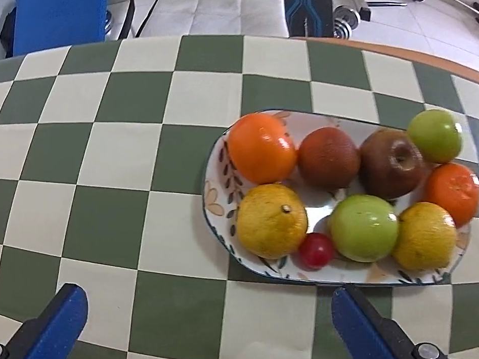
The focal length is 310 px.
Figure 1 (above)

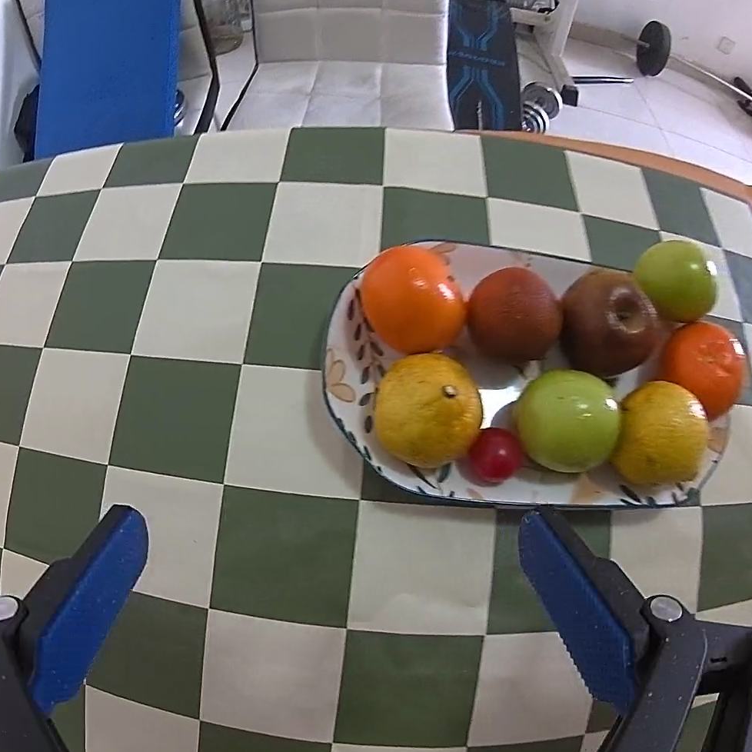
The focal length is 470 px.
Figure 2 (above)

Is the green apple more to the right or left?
right
